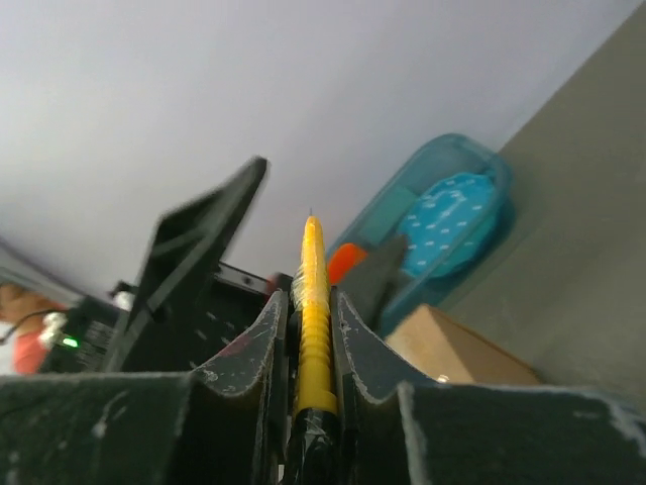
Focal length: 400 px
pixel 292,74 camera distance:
614 millimeters
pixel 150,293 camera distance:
190 millimeters
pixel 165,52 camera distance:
571 millimeters
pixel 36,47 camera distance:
543 millimeters
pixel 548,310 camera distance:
461 millimeters
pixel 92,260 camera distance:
727 millimeters
